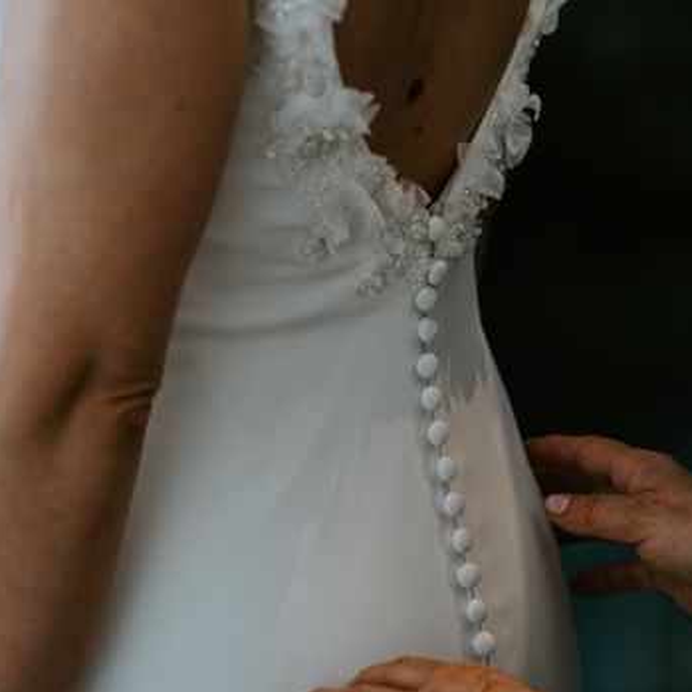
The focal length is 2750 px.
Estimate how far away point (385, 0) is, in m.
1.17
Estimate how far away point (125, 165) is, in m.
1.08
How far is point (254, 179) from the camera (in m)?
1.17
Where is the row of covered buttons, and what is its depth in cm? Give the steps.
Location: (439, 447)
Edge pixels: (431, 221), (478, 657)
Apparent span = √((478 − 431)² + (657 − 221)²) = 439 px
Physical span ≈ 20.4 cm
Distance = focal length × physical span ÷ apparent span = 2750 × 20.4 ÷ 439 = 127.8 cm
